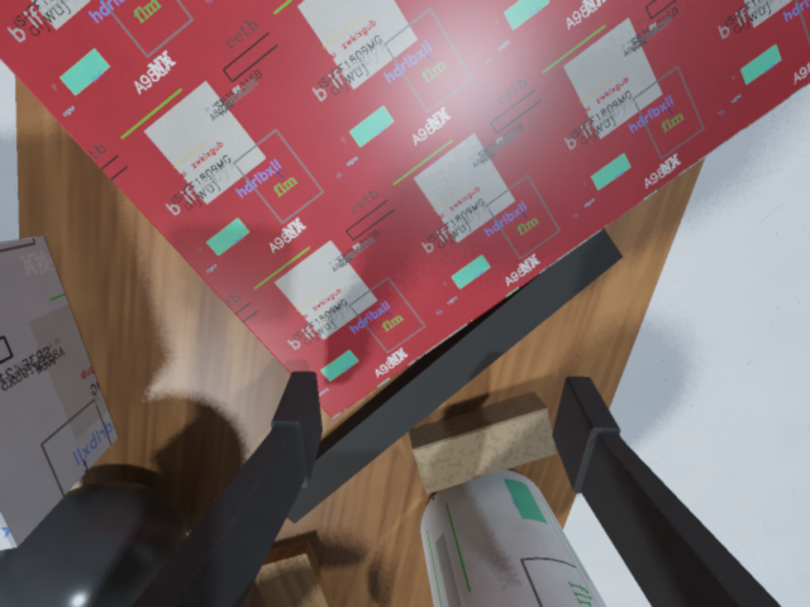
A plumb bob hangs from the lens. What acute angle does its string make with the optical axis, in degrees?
18 deg

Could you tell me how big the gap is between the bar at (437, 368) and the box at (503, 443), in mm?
7 millimeters

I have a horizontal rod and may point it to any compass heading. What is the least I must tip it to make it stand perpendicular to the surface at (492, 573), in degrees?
0 deg

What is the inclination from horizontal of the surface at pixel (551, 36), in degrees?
0 deg

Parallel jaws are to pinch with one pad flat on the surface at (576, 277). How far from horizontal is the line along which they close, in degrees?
90 deg

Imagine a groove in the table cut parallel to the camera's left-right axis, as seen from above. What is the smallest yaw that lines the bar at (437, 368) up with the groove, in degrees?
41 deg

